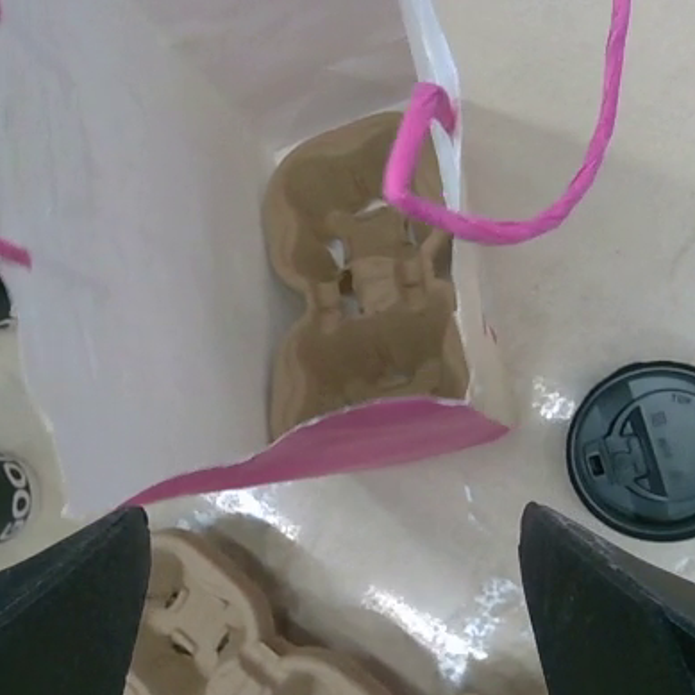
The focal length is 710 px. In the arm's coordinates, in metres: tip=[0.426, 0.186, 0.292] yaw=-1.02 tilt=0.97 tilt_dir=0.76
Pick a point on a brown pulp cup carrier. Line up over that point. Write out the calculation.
Brown pulp cup carrier: at (374, 334)
Where the gripper would land: (473, 493)
Error right in the image ≈ -0.050 m
Error up in the image ≈ 0.091 m
Image right, in the arm's axes = (cos(yaw), sin(yaw)) = (cos(-1.02), sin(-1.02)) = (0.523, -0.852)
Image up, in the arm's axes = (-sin(yaw), cos(yaw)) = (0.852, 0.523)
Move = error right × image right + error up × image up = -0.050 × (0.523, -0.852) + 0.091 × (0.852, 0.523) = (0.051, 0.090) m
Goal = tip + move = (0.426, 0.186) + (0.051, 0.090) = (0.477, 0.276) m
Distance to move = √(0.051² + 0.090²) = 0.103 m
Lined up already (within 0.02 m)? 0.103 ≥ 0.02, so no
